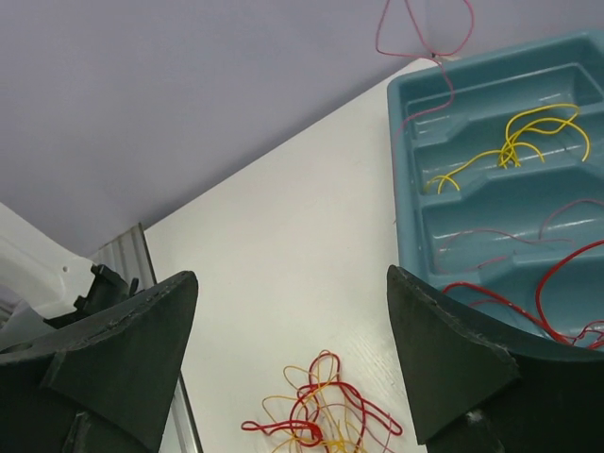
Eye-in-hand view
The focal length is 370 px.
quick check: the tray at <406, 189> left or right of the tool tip Right.
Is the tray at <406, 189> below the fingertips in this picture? No.
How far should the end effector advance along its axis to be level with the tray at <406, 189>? About 9.3 in.
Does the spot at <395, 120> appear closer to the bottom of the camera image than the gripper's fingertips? No.
